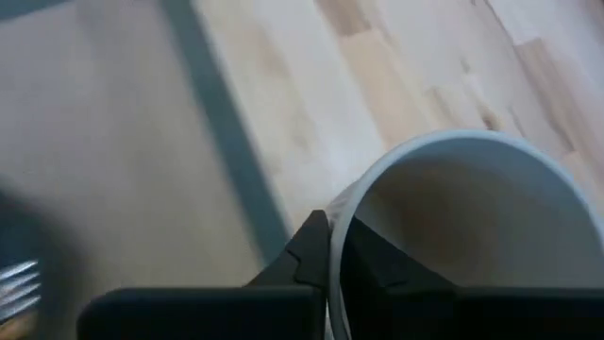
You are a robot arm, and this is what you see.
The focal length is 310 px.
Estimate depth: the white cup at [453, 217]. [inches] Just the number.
5.0
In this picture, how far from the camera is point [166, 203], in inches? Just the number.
8.2
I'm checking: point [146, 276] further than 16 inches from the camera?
no
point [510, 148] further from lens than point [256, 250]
no
